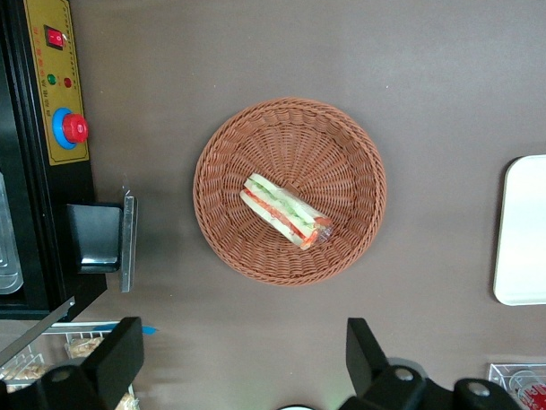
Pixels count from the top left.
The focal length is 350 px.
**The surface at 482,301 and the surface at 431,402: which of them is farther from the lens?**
The surface at 482,301.

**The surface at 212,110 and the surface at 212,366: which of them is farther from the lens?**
The surface at 212,366.

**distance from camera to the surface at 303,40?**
About 52.8 cm.

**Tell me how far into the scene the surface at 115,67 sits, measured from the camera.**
About 54.9 cm.

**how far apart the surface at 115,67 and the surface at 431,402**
About 60.4 cm.

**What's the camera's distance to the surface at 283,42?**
About 53.0 cm.

